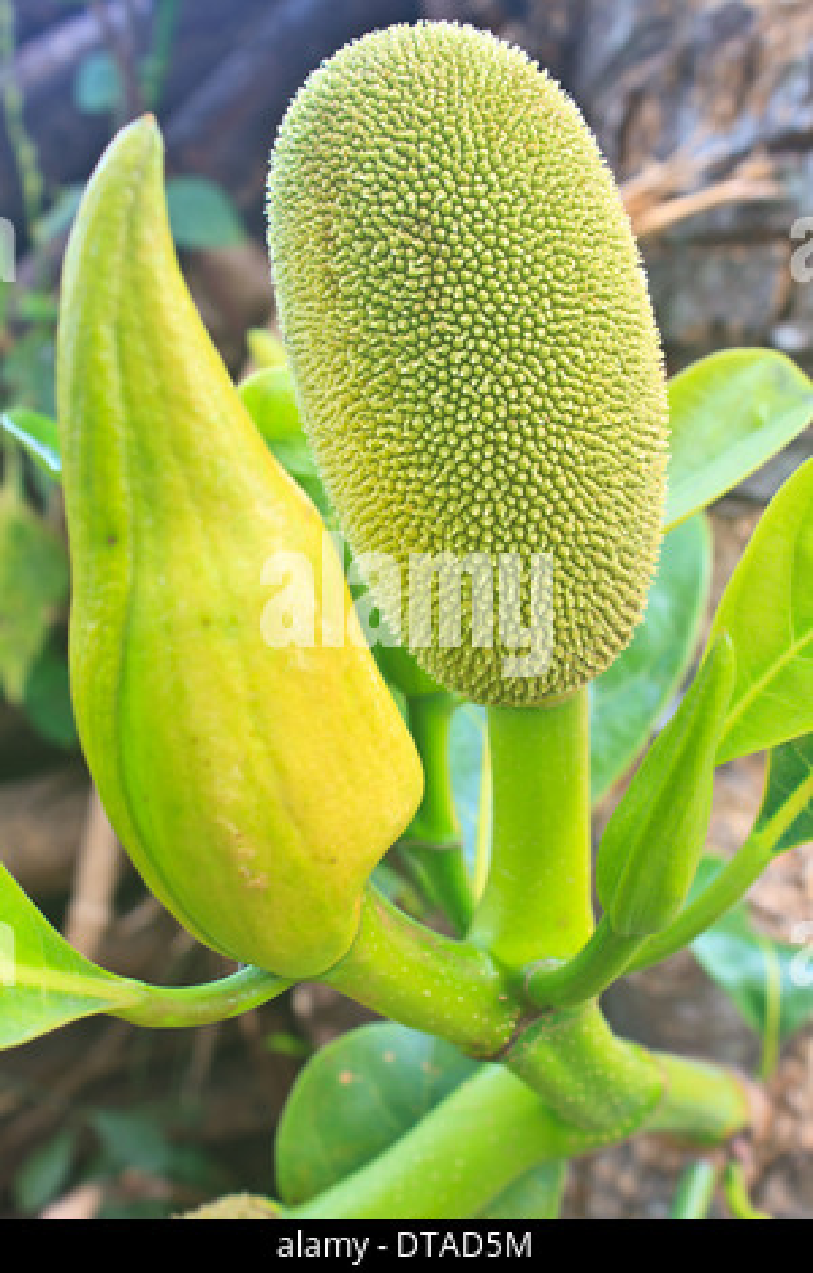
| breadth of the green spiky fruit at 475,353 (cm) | 5 |
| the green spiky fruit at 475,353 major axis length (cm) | 10 |
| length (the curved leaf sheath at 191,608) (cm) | 11 |
